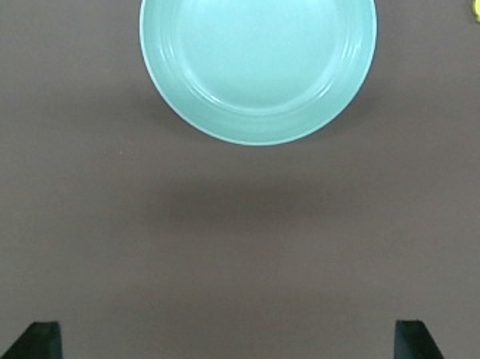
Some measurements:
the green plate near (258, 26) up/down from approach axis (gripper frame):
Up 11 centimeters.
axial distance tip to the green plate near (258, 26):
34 centimeters.
